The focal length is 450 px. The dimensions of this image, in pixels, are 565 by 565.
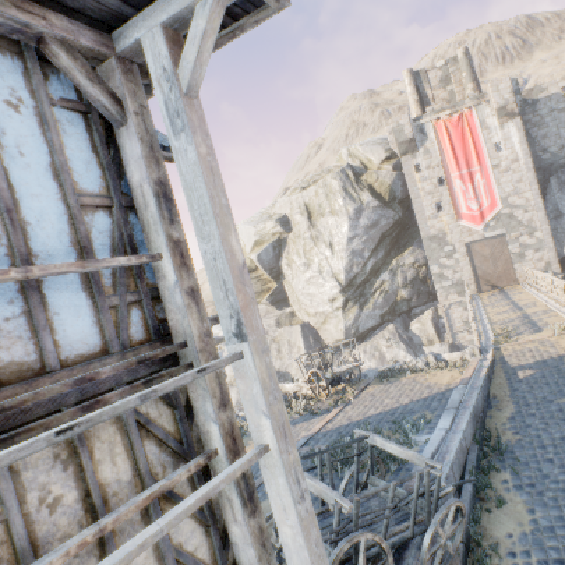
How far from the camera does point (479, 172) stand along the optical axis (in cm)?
3163

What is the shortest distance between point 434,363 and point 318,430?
5.42 m

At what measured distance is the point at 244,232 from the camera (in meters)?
45.1

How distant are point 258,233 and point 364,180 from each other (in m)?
11.3

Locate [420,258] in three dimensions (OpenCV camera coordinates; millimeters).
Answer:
(11475, -1918, 35455)

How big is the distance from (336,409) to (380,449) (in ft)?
15.5

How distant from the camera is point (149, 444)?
4.10 metres

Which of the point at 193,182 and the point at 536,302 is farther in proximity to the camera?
the point at 536,302

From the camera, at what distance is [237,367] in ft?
13.3

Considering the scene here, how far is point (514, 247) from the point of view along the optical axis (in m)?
31.1

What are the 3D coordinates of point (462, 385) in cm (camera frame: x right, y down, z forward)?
(534, 305, 1252)

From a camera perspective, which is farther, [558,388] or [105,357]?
[558,388]

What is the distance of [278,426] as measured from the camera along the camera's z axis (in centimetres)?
401

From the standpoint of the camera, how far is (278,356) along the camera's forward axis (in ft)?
127

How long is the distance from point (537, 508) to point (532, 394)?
4.56 m

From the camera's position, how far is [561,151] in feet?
105

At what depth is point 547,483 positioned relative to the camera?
8.91 metres

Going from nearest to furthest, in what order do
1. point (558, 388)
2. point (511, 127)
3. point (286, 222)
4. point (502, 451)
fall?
point (502, 451)
point (558, 388)
point (511, 127)
point (286, 222)

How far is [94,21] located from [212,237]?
216cm

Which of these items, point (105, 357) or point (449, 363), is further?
point (449, 363)

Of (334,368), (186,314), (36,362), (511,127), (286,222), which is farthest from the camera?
(286,222)

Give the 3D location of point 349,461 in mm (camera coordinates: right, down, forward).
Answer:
(1573, 4075, 10020)

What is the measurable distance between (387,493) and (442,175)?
30.3 m
